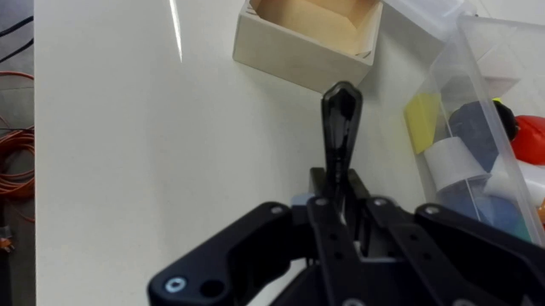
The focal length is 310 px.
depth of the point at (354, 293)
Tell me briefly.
It's 7.2 cm away.
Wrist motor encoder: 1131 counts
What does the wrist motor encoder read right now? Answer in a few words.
1131 counts
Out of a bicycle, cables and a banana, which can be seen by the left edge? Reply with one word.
Cables
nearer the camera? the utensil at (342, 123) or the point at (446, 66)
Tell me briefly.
It's the utensil at (342, 123).
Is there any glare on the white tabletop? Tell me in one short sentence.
Yes, a bright streak of reflected light shows near the top of the tabletop.
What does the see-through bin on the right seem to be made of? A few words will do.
Clear plastic
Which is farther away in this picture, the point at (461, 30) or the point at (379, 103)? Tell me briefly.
The more distant is the point at (379, 103).
